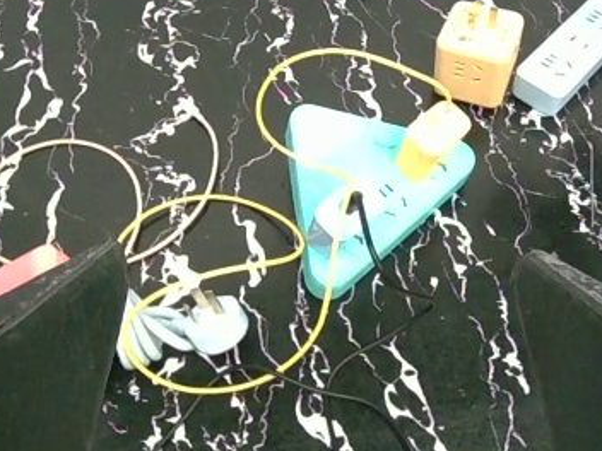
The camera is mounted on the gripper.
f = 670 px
### From the camera's view, which side of the yellow plug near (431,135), right or left, is nearer to the gripper?
left

### To slide the yellow plug away from the centre of the photo, which side of it should I push, right or left?
left

